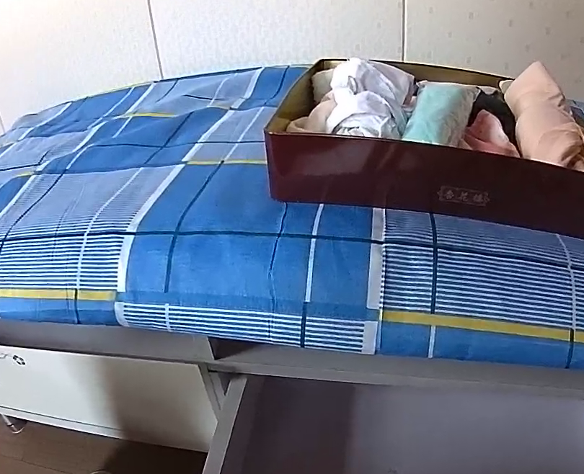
**How far is pixel (x=532, y=405) from me, looking through this camera?**
17.9 in

**Compute the depth of pixel (x=494, y=328) in camera coordinates.**
10.2 in

**What's the distance between pixel (x=532, y=405) and pixel (x=231, y=1)?**
29.3 in

**how far is it pixel (x=494, y=328) to pixel (x=386, y=167)**
5.0 in

**Please determine how far apart pixel (x=140, y=230) and pixel (x=395, y=30) are.**
21.6 in

**How much extra depth does pixel (x=231, y=1) have over pixel (x=19, y=150)?**
4.9 in

